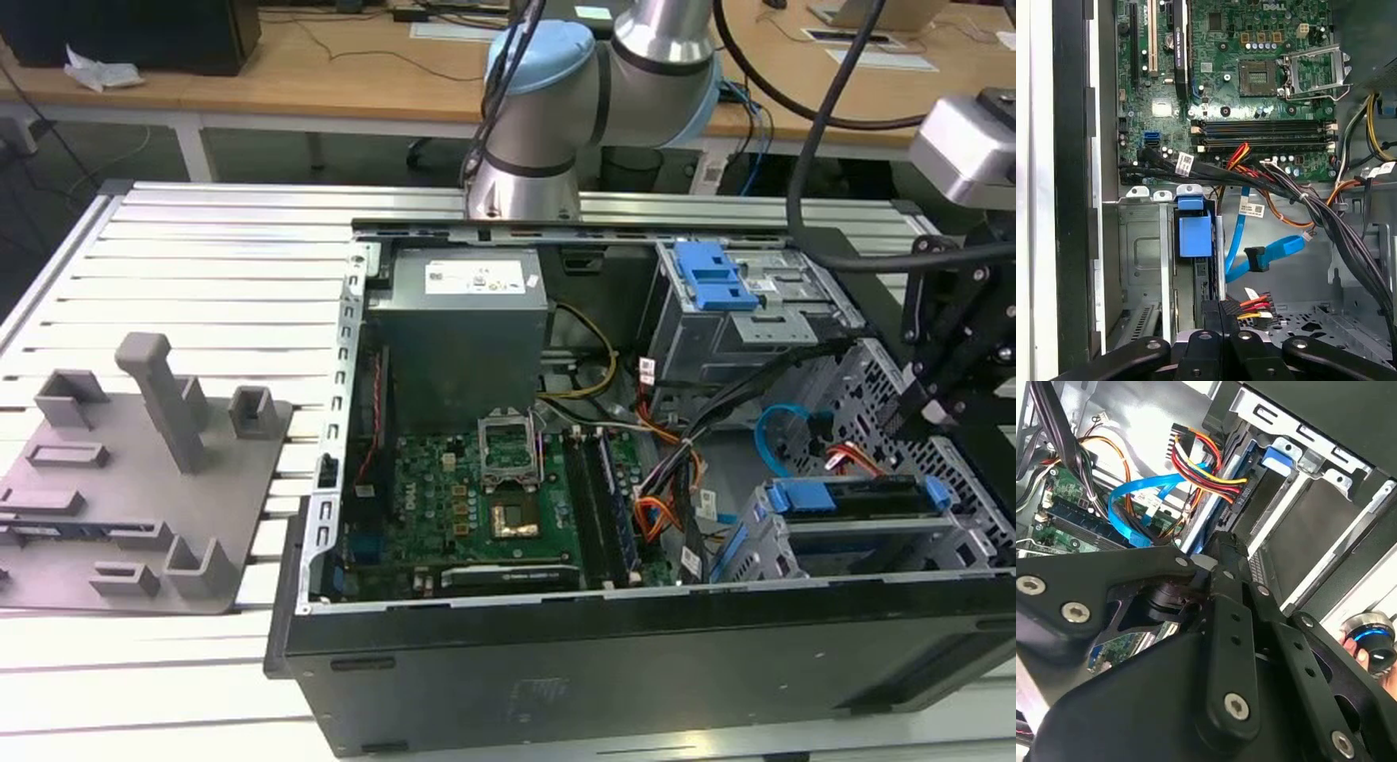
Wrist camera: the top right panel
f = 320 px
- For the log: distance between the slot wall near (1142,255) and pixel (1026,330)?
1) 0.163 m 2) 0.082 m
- 1
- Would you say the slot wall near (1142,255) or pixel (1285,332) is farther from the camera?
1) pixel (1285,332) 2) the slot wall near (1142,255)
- 2
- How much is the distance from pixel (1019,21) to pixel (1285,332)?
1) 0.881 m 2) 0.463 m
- 2
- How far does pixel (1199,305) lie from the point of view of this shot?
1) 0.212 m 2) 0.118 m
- 1
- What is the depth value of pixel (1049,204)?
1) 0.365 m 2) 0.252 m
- 1
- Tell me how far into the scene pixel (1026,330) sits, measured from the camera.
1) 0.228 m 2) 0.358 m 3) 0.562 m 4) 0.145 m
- 2
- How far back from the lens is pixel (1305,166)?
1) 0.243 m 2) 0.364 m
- 2
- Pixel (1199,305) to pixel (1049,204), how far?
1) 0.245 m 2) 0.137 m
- 1
